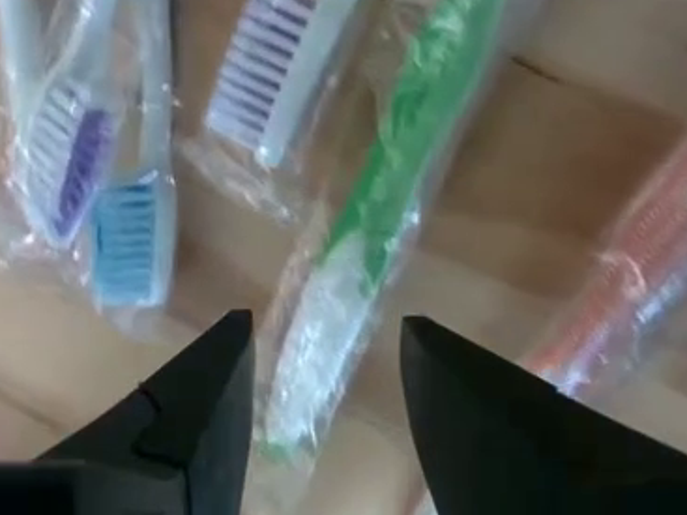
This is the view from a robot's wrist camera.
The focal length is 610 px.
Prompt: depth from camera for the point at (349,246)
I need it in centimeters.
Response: 11.5 cm

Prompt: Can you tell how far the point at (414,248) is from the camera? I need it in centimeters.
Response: 12.1 cm

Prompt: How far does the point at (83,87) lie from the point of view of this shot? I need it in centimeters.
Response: 10.2 cm

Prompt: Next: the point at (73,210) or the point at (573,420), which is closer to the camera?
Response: the point at (573,420)

